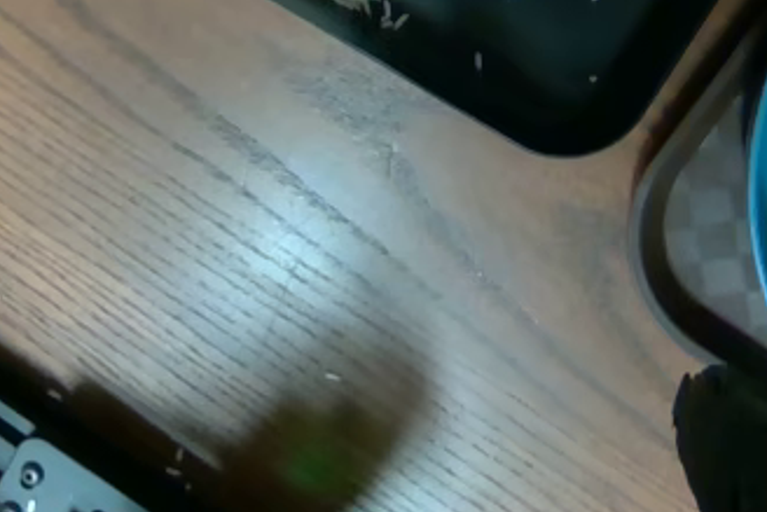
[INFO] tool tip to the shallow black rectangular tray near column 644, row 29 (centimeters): 20
